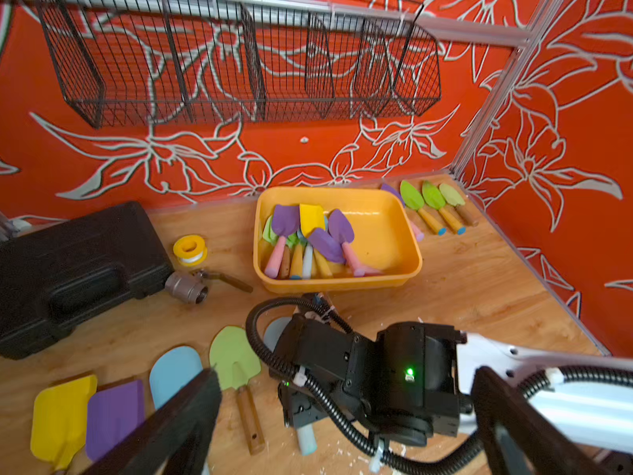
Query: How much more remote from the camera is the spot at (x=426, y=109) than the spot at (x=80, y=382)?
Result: 8.4 cm
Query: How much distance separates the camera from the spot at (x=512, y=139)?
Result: 73.4 cm
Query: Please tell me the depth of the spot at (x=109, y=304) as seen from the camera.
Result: 48.7 cm
